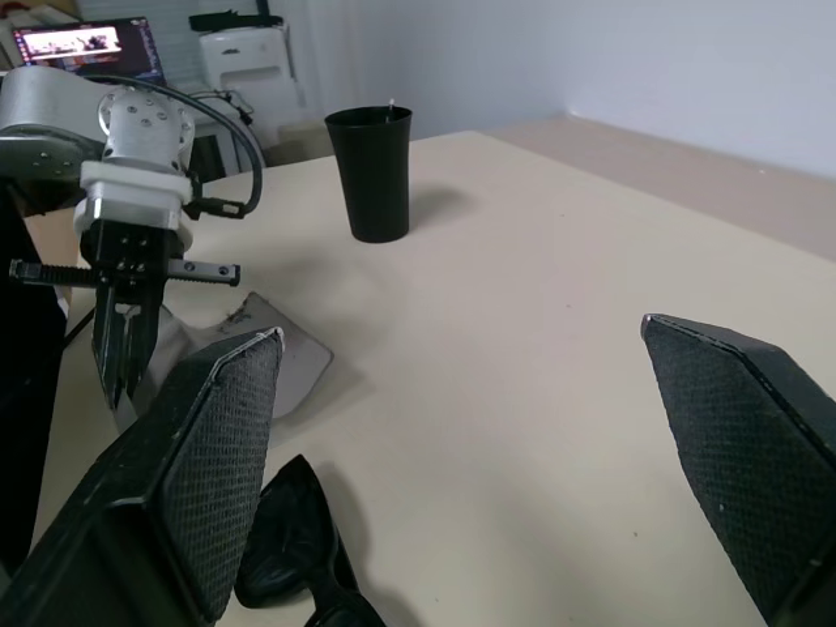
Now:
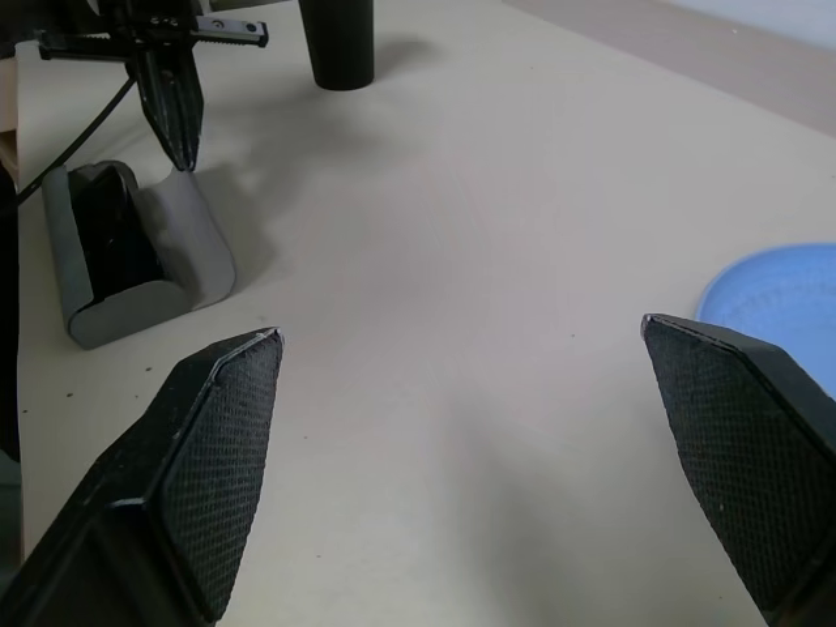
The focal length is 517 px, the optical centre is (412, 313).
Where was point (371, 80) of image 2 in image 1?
[407, 230]
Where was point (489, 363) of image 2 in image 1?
[548, 566]
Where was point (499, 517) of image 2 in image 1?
out of view
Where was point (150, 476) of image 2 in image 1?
on the gripper
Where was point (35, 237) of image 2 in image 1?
[73, 402]
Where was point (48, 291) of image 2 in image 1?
[77, 466]
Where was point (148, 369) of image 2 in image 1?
hidden
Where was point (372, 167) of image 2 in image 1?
[410, 324]
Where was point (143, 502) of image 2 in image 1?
on the gripper
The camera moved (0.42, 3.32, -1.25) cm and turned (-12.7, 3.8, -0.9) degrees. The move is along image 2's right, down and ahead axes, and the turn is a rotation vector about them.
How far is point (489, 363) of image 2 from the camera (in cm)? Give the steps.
Match in image 1: (548, 566)
Lens distortion: small
With the camera's turn undone = (548, 566) rotated by (12.7, -3.8, 0.9) degrees = (500, 435)
Disparity in y = 435 - 363 = 72 px
Pixels from centre = 435 - 313 = 122 px
Depth = (focal length × move down - pixels from centre × move ahead) / disparity = (517 × 3.32 - 122 × (-1.25)) / 72 = (1716.44 - (-152.5)) / 72 = 1868.94 / 72 = 26.0 cm
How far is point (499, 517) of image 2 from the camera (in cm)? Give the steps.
Match in image 1: out of view, so can't triangulate
Depth ≈ 19.8 cm
